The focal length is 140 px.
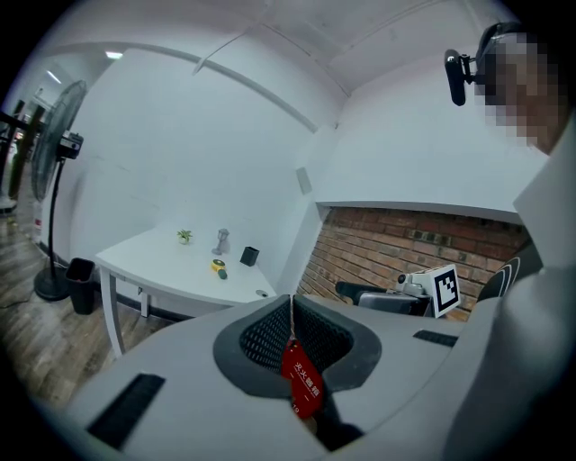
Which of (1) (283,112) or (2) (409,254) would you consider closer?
(2) (409,254)

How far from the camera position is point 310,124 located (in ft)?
3.673

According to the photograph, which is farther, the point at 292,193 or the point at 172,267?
the point at 292,193

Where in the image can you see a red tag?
[301, 386]

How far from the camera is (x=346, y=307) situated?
77 millimetres

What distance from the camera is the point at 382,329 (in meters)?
0.048

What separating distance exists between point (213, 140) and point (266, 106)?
0.564m

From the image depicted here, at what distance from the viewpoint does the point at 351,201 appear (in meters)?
0.797

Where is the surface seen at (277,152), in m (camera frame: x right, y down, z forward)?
(-0.096, -0.653, 1.058)

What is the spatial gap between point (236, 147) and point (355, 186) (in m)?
0.903

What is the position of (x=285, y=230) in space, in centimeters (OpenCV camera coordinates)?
(-2.9, 0.4, 119.7)

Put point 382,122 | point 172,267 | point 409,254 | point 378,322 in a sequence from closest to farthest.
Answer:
point 378,322 → point 172,267 → point 409,254 → point 382,122

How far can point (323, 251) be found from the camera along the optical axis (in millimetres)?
1047

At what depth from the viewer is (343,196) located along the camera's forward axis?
34.00 inches

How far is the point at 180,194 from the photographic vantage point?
0.777m

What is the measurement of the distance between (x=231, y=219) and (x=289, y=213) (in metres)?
0.489

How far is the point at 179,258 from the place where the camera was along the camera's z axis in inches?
22.12

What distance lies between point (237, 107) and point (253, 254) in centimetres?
116.5
